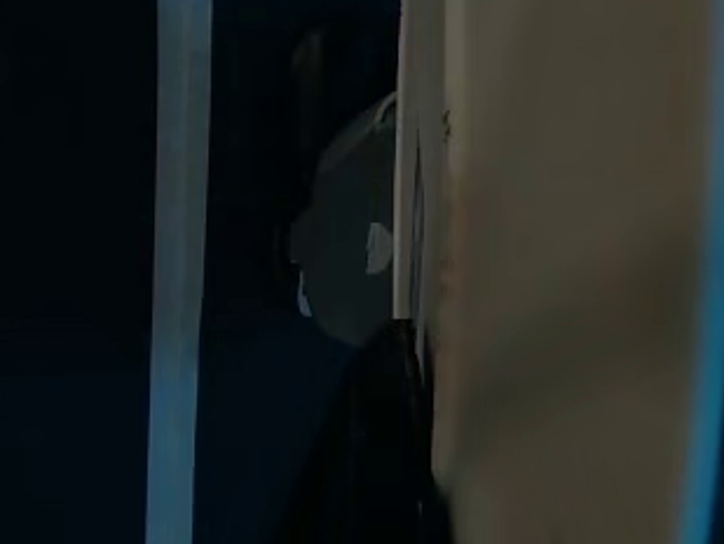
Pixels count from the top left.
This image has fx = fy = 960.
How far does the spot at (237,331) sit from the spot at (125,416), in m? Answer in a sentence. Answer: The distance from the spot at (125,416) to the spot at (237,331) is 0.093 m.
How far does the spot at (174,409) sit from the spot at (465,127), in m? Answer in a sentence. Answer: The distance from the spot at (465,127) to the spot at (174,409) is 0.578 m.
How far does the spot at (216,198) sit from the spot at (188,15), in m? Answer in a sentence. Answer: The distance from the spot at (188,15) to the spot at (216,198) is 0.114 m.
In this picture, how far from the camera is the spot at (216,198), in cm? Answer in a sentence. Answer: The camera is separated from the spot at (216,198) by 60.6 cm.
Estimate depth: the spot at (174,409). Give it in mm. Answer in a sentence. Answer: From the lens, the spot at (174,409) is about 630 mm away.
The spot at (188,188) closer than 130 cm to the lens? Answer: yes
